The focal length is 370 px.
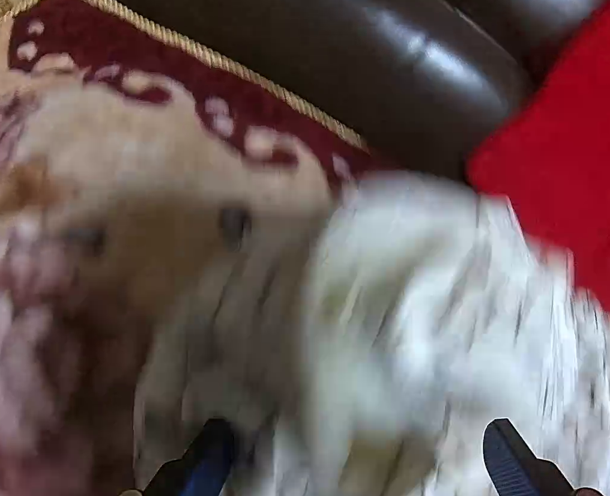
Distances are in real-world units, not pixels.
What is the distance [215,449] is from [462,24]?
1.235 ft

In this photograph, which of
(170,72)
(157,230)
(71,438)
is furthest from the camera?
(170,72)

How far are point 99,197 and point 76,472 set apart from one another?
13.8cm

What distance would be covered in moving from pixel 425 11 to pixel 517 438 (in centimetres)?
34.5

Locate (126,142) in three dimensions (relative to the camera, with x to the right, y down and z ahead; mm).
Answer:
(-111, -70, 206)

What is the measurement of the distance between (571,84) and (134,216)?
0.382m

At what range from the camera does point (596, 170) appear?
0.971ft

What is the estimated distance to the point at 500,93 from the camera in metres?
0.293

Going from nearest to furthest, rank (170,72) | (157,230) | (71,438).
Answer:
(71,438), (157,230), (170,72)

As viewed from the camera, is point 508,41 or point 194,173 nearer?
point 194,173

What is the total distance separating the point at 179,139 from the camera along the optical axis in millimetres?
224

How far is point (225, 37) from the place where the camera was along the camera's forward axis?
295 millimetres

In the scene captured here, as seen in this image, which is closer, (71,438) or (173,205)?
(71,438)

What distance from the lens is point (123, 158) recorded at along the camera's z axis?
19.9cm

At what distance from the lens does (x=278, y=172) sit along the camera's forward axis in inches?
9.70

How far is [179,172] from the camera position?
8.32 inches

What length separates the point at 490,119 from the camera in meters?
0.302

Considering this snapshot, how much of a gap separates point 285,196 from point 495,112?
218mm

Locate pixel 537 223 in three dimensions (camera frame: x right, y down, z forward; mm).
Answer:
(234, -36, 327)

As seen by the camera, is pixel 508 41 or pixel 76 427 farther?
pixel 508 41

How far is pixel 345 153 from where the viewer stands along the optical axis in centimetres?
29.4

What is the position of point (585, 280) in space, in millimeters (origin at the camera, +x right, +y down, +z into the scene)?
(324, 22, 342)
